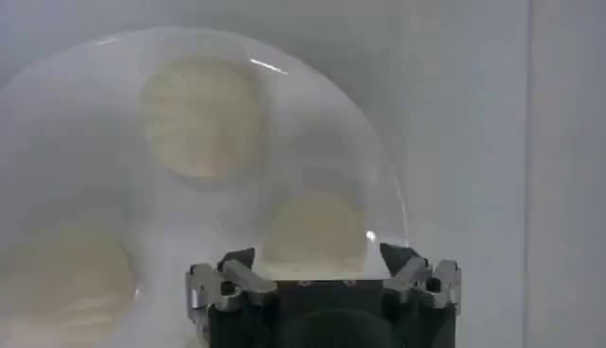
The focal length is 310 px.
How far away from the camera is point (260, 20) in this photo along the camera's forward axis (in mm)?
241

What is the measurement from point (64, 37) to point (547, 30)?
43.2cm

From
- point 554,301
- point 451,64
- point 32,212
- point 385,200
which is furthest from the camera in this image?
point 554,301

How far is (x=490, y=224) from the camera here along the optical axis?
0.990 feet

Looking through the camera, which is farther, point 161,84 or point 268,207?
point 268,207

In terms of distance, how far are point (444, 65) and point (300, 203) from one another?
0.190m

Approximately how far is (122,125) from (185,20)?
90 millimetres

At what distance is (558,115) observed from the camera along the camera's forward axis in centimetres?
31.9

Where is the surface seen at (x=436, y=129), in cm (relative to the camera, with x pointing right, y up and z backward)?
(12.2, 4.6, -28.5)

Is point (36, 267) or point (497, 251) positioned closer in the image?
point (36, 267)

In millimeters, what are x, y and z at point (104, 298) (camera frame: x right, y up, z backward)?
(-137, -82, -209)

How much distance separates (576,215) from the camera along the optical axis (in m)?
0.326

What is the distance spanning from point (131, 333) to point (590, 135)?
1.559 ft

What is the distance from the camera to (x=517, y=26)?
31.2 cm

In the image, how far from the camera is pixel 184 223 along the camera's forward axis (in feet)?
0.731

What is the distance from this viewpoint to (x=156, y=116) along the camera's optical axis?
0.212 m

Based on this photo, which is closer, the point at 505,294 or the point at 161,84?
the point at 161,84

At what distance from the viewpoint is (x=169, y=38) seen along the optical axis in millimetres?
202

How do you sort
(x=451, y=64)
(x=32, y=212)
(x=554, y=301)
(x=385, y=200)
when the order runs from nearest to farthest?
(x=32, y=212)
(x=385, y=200)
(x=451, y=64)
(x=554, y=301)

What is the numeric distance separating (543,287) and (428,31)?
0.286 m

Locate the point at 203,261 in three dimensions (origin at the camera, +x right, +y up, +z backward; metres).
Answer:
(-0.075, -0.061, -0.226)

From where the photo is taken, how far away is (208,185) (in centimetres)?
22.7

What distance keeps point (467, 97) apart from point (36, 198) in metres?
0.354
